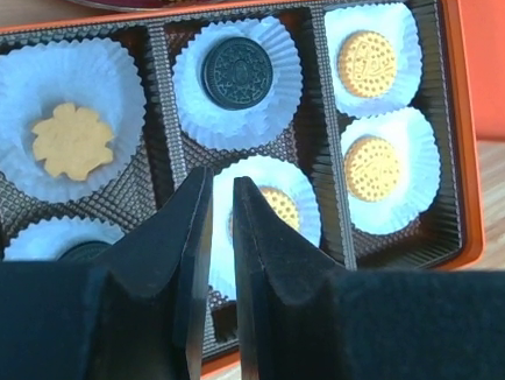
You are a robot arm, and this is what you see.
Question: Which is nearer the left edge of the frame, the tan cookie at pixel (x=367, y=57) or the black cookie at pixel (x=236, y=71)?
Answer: the black cookie

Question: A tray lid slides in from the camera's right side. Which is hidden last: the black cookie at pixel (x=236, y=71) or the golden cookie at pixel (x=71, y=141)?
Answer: the golden cookie

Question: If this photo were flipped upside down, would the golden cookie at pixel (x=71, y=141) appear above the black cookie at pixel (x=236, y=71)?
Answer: yes

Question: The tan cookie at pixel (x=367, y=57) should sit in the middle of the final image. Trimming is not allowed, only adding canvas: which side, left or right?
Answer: right

